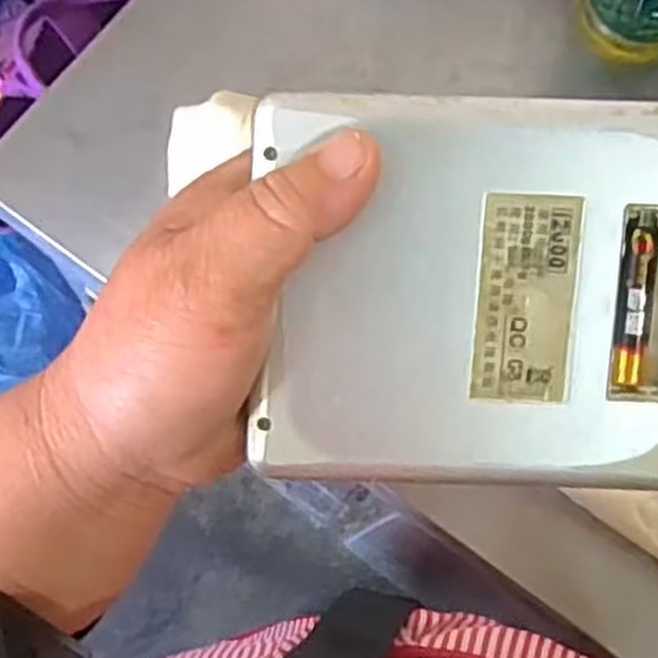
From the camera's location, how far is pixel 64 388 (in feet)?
0.772

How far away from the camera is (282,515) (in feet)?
4.111

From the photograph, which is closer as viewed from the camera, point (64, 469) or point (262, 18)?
point (64, 469)

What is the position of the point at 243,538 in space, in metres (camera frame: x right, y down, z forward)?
(-0.120, 0.292, 1.241)

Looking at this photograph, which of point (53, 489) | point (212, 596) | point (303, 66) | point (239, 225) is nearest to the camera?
point (239, 225)

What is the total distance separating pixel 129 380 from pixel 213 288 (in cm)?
3.2

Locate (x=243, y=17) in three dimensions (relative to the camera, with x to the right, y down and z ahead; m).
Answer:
(-0.054, -0.197, 0.560)

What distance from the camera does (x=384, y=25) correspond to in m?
0.560

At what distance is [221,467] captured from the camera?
0.837 ft

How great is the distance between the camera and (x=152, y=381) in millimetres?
219

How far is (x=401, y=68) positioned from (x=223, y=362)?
379 millimetres

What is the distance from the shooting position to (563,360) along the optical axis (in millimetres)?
242

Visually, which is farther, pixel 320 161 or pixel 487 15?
pixel 487 15

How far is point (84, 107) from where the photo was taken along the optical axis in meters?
0.542

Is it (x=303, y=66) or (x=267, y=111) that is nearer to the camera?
(x=267, y=111)

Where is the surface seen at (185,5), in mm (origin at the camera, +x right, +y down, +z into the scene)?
(-91, -203, 556)

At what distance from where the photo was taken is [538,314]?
239 mm

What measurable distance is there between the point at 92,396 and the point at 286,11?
0.396 metres

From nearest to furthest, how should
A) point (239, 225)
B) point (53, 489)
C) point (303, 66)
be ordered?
1. point (239, 225)
2. point (53, 489)
3. point (303, 66)

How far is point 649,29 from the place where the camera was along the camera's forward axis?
53.1cm

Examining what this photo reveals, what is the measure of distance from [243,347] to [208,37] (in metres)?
0.386

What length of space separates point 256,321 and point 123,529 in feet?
0.265

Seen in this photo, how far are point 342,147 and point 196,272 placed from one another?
0.047 meters
